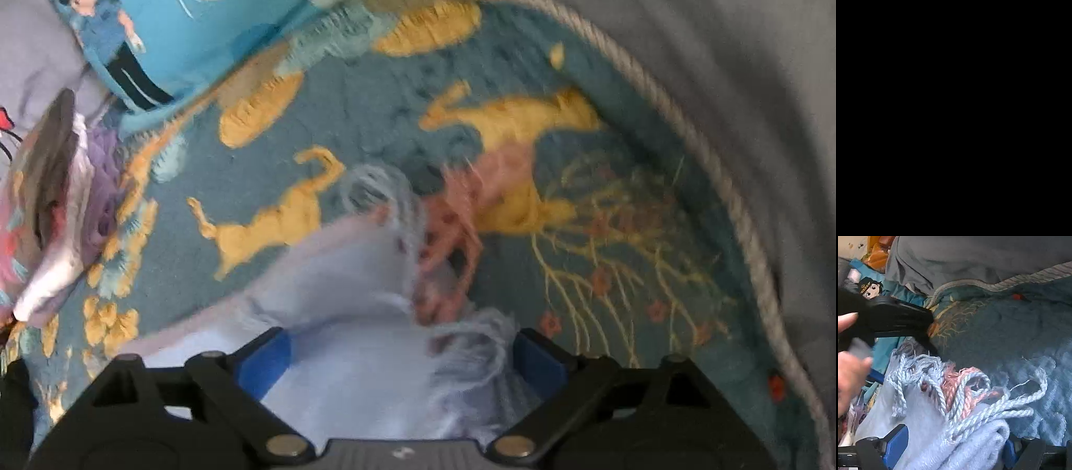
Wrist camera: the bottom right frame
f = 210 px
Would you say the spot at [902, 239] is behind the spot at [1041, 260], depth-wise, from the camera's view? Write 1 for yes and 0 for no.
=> 1
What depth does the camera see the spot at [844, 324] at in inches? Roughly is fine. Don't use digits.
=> Seven inches
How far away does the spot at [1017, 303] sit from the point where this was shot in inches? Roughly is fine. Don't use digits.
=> Nine inches
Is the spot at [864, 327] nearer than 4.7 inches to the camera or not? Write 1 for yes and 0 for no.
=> 0
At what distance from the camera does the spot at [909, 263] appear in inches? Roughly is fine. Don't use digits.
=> Eighteen inches
